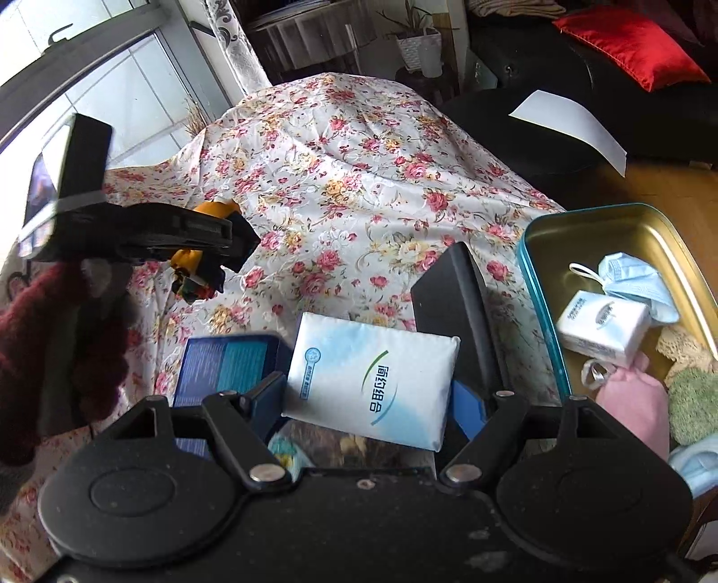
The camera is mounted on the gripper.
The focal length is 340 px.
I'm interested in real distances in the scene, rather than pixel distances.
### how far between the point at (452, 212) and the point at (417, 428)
9.8 inches.

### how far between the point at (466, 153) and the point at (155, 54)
97.8 inches.

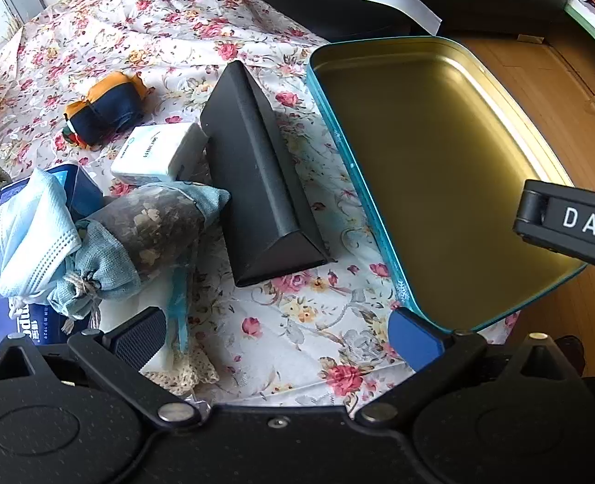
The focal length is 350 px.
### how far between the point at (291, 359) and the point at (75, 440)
6.6 inches.

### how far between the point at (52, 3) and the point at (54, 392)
54.6 inches.

